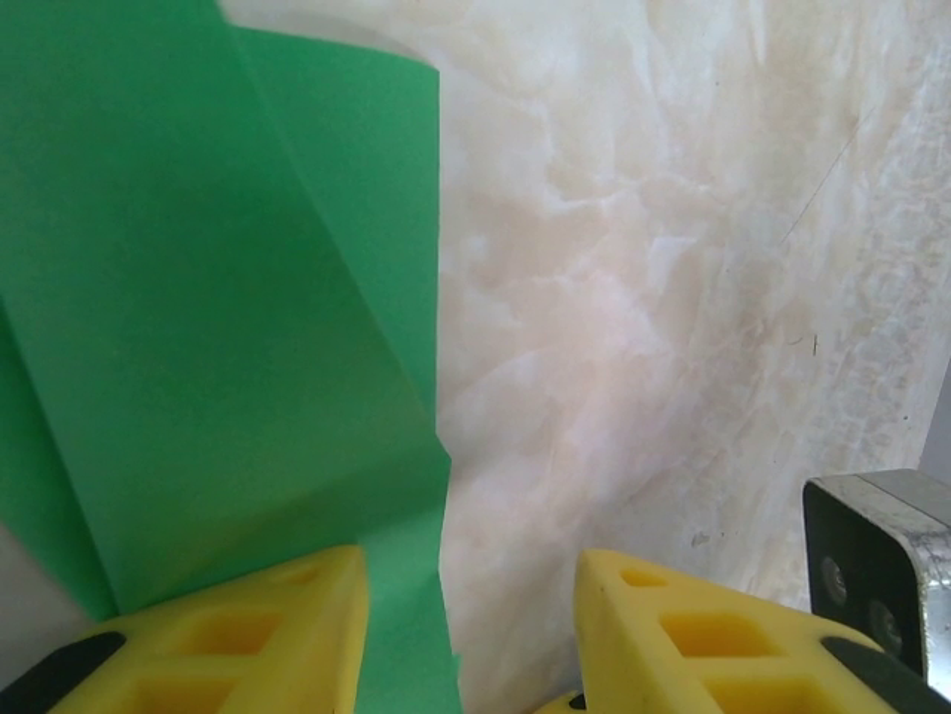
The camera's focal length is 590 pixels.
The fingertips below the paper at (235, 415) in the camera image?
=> Yes.
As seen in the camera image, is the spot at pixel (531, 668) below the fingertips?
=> Yes.
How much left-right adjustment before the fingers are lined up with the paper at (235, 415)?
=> The TCP must translate sideways to align with the paper at (235, 415), by 2.9 centimeters to the left.
